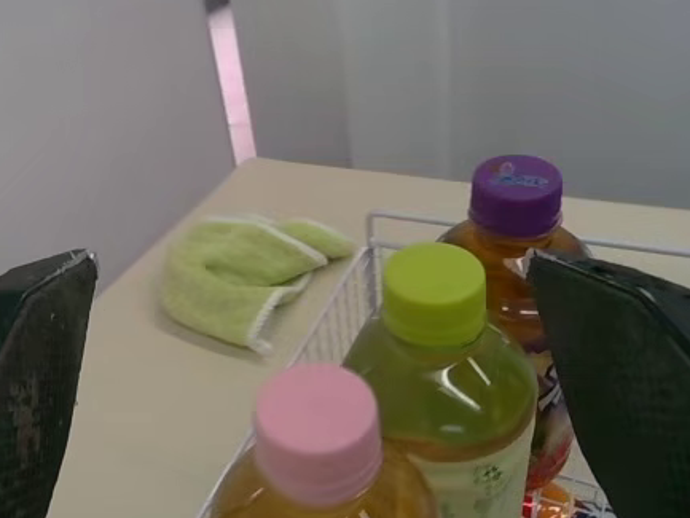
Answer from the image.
Operator: What gripper opening do I need for the yellow cap? Roughly is fine. Don't use digits.
Robot: Twenty-eight millimetres
Operator: What depth would a depth sensor at the camera report for the purple-capped bottle near (517,190)? Roughly is fine. Don't use digits.
Robot: Two hundred ten millimetres
